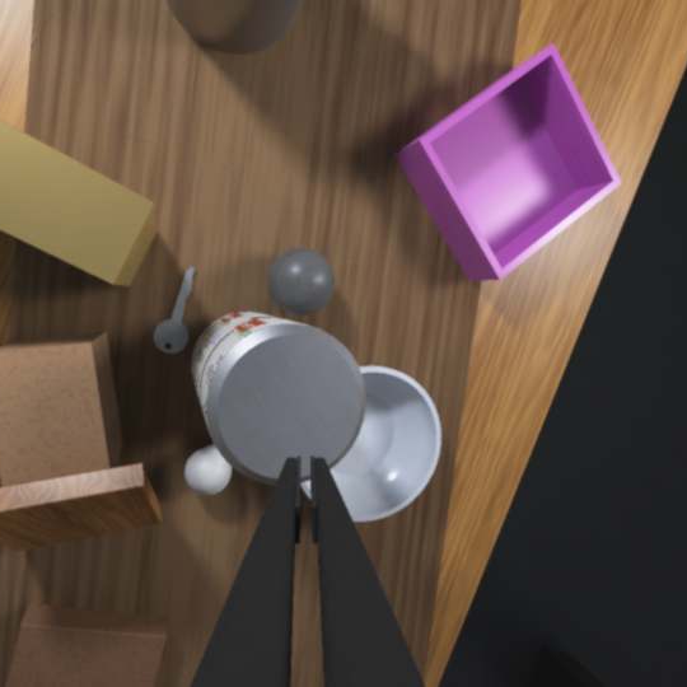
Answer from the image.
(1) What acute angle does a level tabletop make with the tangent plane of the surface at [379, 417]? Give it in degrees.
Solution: 0 deg
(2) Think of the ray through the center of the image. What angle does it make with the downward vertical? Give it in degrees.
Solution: 20 deg
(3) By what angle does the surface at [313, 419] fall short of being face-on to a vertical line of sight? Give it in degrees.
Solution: 0 deg
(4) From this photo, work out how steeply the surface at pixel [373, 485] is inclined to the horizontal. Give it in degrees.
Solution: 42 deg
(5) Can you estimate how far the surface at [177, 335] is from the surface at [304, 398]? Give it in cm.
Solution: 13 cm
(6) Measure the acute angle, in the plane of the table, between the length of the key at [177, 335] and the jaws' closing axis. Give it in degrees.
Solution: 80 deg
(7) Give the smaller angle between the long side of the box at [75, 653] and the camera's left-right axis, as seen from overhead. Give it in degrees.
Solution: 16 deg
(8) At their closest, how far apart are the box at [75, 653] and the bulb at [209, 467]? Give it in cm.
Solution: 9 cm
